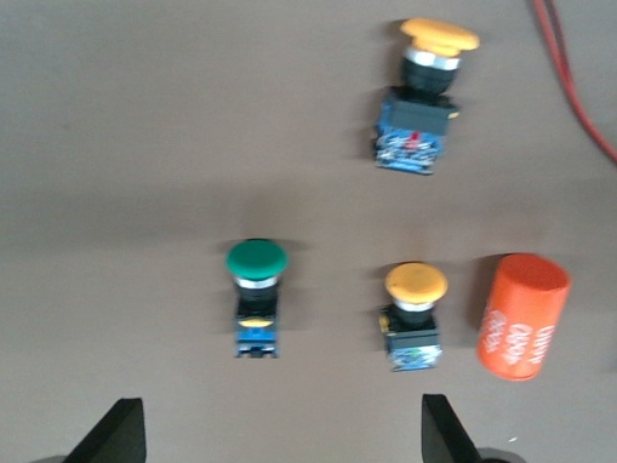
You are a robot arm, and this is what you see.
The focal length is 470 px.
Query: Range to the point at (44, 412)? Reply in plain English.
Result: It's about 0.391 m away.
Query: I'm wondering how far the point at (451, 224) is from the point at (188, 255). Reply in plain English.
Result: About 0.180 m apart.
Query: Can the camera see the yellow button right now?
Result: yes
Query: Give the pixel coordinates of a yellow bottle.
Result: There isn't a yellow bottle in this view.
